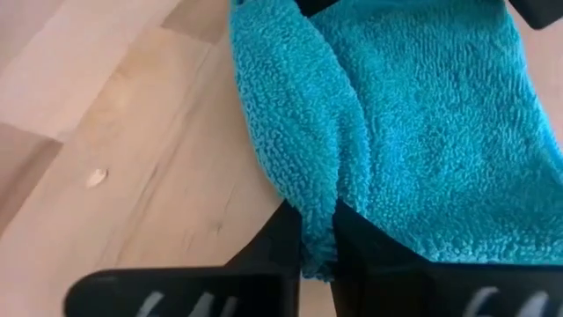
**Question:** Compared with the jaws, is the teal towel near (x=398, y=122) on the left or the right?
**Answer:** right

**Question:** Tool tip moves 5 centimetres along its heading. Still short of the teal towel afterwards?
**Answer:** no

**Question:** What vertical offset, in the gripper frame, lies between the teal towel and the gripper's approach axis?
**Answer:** up by 2.8 centimetres

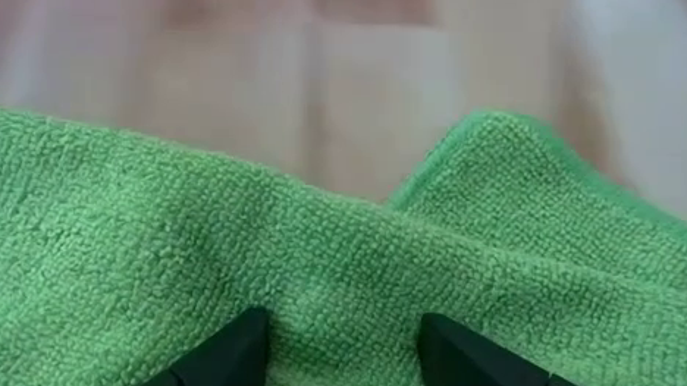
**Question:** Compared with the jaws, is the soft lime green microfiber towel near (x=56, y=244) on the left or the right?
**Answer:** left

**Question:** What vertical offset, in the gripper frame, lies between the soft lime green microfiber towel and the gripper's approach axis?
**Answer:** up by 2.2 centimetres

